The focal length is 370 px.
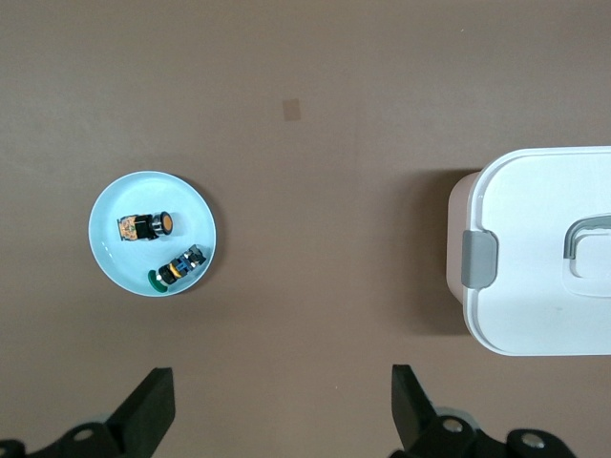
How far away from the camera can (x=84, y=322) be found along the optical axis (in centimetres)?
57.5

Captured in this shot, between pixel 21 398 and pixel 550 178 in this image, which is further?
pixel 21 398

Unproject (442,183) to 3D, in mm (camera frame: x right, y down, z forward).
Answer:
(198, -73, 545)

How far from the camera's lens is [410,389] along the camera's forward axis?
12.7 centimetres

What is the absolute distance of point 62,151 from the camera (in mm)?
538

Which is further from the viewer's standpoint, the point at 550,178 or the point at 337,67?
the point at 337,67

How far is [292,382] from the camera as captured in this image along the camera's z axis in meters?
0.59

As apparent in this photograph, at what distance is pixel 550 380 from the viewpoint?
1.930ft

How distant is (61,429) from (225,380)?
0.28 meters

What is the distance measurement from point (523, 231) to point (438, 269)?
16.8 centimetres

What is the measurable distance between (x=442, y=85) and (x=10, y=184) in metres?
0.65

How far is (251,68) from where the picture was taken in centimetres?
52.1

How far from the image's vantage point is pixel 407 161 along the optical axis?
1.773 feet

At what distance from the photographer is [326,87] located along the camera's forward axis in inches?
20.68

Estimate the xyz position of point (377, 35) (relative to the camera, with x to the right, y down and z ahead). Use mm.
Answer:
(97, -277, 516)

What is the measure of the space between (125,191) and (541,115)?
0.62 metres

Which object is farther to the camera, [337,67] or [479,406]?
[479,406]

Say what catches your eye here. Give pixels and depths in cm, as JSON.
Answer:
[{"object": "plate", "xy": [111, 258], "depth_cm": 55.9}, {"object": "orange switch", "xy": [145, 226], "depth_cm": 52.0}, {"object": "box", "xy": [534, 248], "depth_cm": 41.5}]
